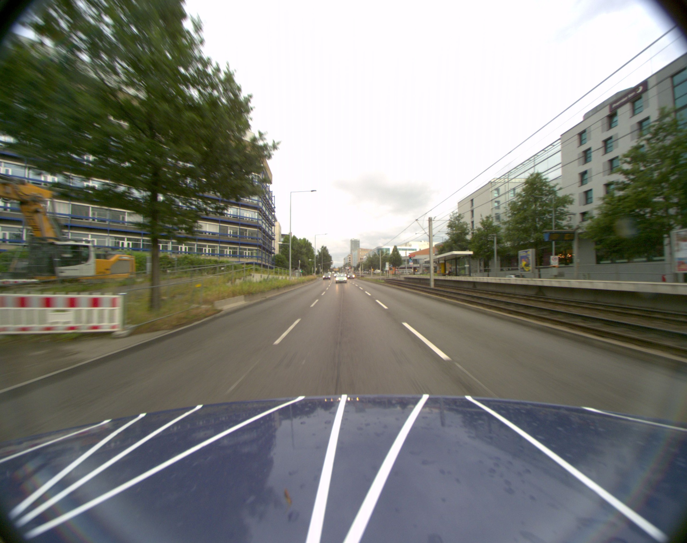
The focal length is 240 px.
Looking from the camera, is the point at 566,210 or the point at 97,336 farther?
the point at 566,210

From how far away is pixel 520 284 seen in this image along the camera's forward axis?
1690 cm

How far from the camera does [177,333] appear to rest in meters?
7.19

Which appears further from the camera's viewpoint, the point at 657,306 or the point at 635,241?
the point at 635,241

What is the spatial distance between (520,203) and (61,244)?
152ft

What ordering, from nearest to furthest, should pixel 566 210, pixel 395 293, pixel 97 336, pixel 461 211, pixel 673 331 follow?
pixel 97 336 < pixel 673 331 < pixel 395 293 < pixel 566 210 < pixel 461 211

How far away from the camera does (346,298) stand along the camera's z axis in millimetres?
14959

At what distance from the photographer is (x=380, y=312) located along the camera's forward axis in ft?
32.2

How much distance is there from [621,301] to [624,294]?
0.36m

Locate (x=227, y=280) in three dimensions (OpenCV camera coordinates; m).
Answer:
(-7.43, 0.40, 15.22)

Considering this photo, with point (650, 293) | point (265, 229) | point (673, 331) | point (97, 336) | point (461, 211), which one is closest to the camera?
point (97, 336)

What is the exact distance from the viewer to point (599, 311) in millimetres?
9450

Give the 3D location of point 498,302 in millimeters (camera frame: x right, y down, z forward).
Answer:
(7938, 1480, 12474)

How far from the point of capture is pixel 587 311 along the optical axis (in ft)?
32.3

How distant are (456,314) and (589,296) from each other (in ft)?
31.8

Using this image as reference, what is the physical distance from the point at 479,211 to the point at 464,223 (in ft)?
26.6

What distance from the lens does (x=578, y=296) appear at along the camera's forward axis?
527 inches

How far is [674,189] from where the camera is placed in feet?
60.2

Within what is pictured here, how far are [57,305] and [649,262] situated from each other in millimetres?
47845

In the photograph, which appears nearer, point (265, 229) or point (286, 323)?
point (286, 323)

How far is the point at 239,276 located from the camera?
52.4 ft

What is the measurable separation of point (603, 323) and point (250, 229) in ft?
164

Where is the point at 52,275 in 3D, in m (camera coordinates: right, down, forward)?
(-13.77, 0.06, 11.36)
